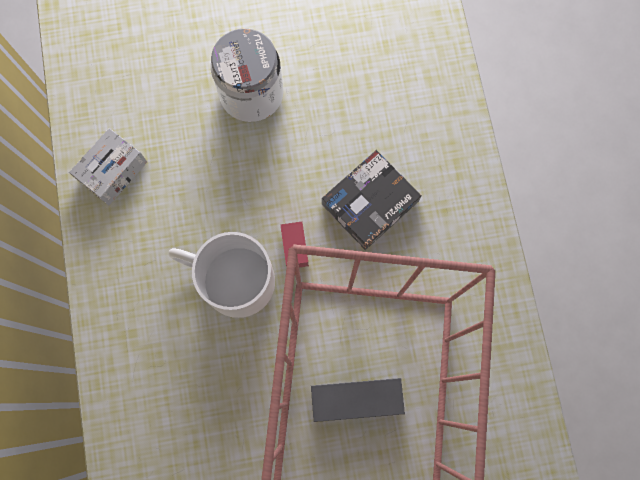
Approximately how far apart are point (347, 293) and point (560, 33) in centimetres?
107.1

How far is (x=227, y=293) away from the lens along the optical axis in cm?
83.1

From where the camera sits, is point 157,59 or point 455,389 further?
point 157,59

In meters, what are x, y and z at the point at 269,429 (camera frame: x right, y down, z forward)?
(-0.042, 0.156, 0.592)

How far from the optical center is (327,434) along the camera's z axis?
0.801 m

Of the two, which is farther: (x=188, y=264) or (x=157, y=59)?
(x=157, y=59)

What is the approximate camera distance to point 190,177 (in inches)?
34.05

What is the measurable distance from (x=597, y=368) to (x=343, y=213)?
2.864ft

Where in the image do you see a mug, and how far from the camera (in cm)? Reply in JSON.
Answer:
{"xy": [231, 273], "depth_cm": 83.6}

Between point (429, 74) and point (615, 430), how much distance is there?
2.988 ft

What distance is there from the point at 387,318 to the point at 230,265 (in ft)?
0.632

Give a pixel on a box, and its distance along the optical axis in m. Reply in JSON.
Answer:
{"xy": [370, 199], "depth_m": 0.830}

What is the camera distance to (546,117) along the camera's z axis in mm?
1568

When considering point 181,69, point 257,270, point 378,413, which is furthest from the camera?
point 181,69

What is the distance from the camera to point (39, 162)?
123.3 cm

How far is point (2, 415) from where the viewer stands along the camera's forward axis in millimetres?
918

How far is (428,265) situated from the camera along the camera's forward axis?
62.3 centimetres

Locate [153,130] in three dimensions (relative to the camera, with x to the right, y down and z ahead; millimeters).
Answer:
(-204, -134, 878)

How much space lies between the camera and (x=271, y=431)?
59.1 centimetres
